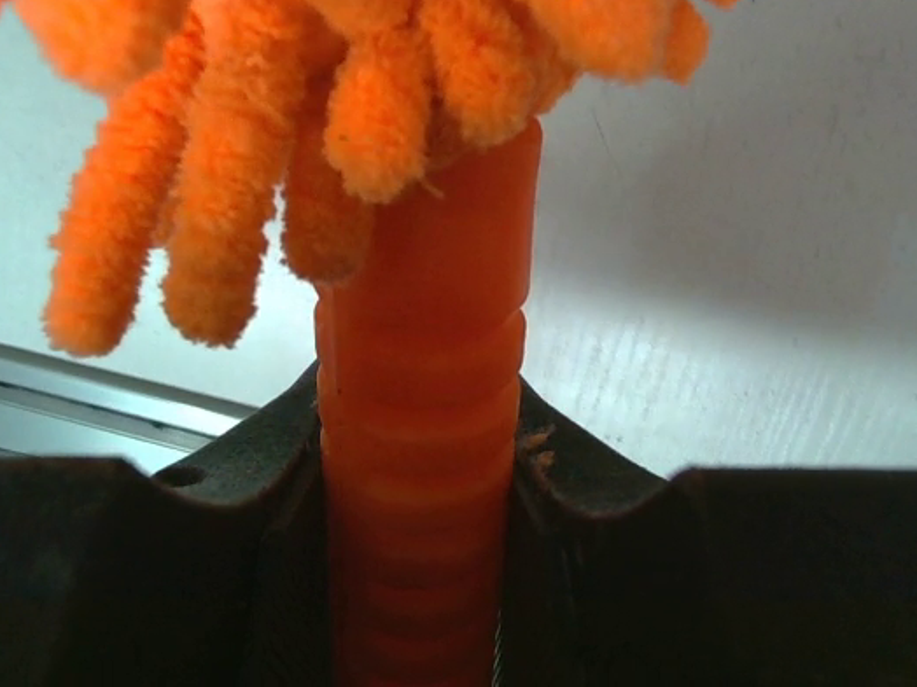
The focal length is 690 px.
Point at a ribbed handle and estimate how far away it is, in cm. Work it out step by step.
Location: (419, 338)
Edges: (320, 395), (517, 412)
Apparent size = √((517 - 320)² + (412 - 395)²) = 198 px
Real size ≈ 2.4 cm
Depth = focal length · real size / apparent size = 690 · 2.4 / 198 = 8.4 cm
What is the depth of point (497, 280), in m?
0.078
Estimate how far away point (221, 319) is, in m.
0.062
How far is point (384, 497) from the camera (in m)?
0.083
